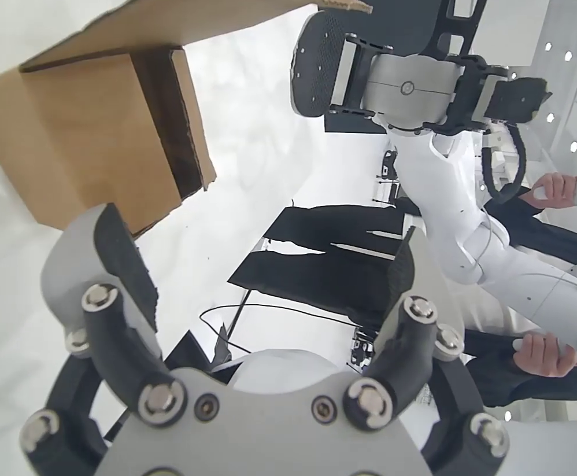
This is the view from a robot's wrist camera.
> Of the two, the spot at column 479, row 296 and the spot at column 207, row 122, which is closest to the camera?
The spot at column 207, row 122.
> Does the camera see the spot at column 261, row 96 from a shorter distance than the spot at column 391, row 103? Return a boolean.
False
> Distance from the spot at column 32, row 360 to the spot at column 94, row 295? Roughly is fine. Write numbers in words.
Sixteen centimetres.
